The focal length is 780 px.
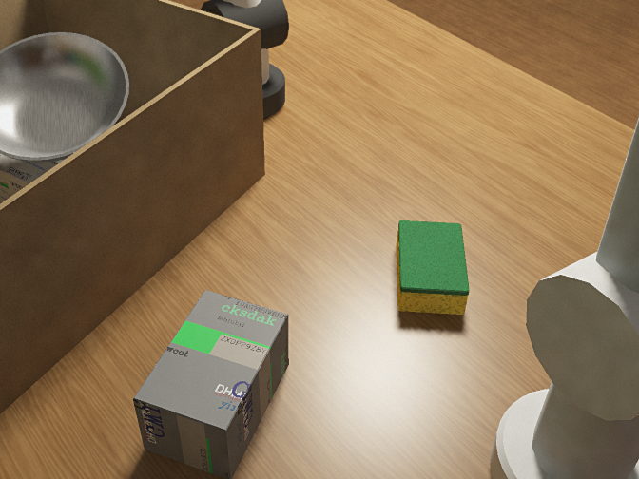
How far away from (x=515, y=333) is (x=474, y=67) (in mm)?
454

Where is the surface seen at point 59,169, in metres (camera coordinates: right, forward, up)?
(-0.189, 0.556, 0.051)

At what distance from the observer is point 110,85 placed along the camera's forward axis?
2.296 feet

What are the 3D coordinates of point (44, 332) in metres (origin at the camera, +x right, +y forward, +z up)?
(-0.219, 0.609, -0.074)

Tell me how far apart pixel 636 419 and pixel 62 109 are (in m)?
0.532

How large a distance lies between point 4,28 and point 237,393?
0.522m

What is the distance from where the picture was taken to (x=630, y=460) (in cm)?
50.4

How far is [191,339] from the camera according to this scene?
57.8cm

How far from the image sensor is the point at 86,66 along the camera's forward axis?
0.710 meters

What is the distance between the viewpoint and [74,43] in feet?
2.310

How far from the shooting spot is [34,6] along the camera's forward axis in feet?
2.790

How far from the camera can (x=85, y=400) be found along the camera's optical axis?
0.611 meters

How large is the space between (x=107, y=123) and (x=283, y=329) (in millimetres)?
250

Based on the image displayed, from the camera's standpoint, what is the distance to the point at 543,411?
0.532 m
